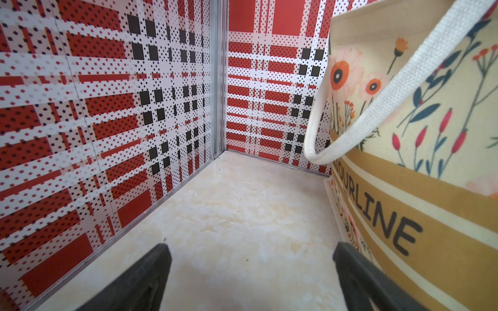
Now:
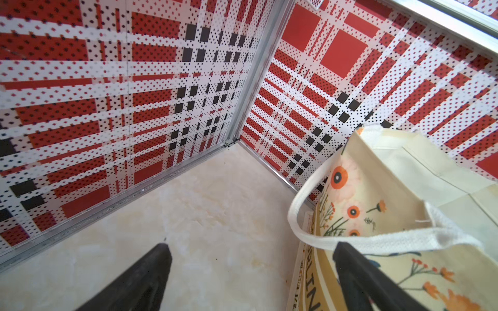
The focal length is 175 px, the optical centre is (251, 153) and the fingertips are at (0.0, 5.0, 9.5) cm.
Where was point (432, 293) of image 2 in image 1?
out of view
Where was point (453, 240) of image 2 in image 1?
out of view
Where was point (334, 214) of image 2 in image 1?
[355, 107]
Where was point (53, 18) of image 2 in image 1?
out of view
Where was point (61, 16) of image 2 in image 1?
out of view
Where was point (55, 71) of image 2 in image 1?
out of view
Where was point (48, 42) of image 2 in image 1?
out of view
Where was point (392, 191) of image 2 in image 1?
[404, 14]
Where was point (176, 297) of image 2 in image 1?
out of view
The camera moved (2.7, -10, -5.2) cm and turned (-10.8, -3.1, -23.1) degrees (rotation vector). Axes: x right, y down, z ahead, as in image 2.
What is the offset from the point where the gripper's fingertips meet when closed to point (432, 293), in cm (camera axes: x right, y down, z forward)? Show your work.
In image 1: out of view, so can't triangulate
Depth by eye ≈ 13.2 cm
Right of the camera ≈ 13.7 cm
Down from the camera ≈ 9.9 cm
Offset = (right, down, depth) - fingertips = (13.7, 9.9, 13.2) - (0.0, 5.0, 9.5) = (13.7, 4.9, 3.7) cm
Would the fingertips close on that exact spot? no
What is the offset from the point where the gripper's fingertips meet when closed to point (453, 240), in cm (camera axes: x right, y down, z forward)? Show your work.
In image 1: out of view, so can't triangulate
Depth by eye ≈ 11.6 cm
Right of the camera ≈ 13.4 cm
Down from the camera ≈ 5.4 cm
Offset = (right, down, depth) - fingertips = (13.4, 5.4, 11.6) - (0.0, 5.0, 9.5) = (13.4, 0.4, 2.1) cm
Would the fingertips close on that exact spot? no
